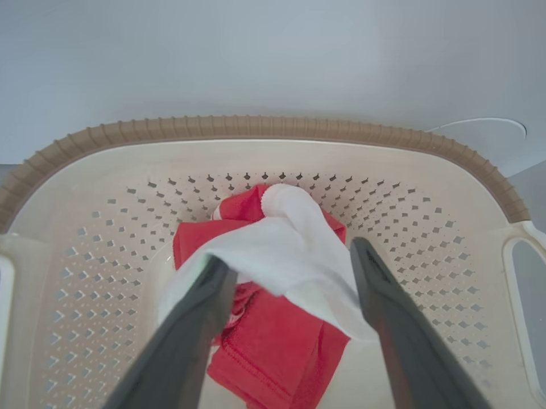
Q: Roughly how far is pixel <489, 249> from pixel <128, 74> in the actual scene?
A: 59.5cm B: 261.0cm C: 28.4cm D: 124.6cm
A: C
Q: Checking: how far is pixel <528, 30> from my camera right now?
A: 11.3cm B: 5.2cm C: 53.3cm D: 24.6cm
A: A
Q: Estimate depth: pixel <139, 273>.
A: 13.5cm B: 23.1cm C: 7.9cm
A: B
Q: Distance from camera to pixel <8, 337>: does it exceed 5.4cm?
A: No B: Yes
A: B
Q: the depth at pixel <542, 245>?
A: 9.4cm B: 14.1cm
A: B
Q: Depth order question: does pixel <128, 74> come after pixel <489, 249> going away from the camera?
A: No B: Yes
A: B
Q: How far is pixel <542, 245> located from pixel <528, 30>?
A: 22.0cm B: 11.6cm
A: B
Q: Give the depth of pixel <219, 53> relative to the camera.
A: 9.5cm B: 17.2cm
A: B
